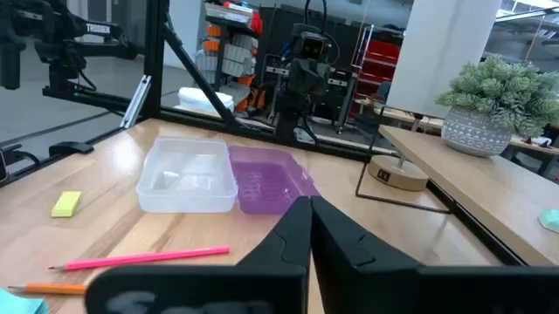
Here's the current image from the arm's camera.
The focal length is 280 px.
1. Relative to the gripper, is the pink pencil located at (93, 262) on the left? (yes/no)
yes
2. How far am I from the orange pencil located at (33, 288), measured at the fingertips?
About 27.3 cm.
3. What's the approach distance from the fingertips to the pink pencil located at (93, 262)?
The pink pencil located at (93, 262) is 12.5 cm ahead.
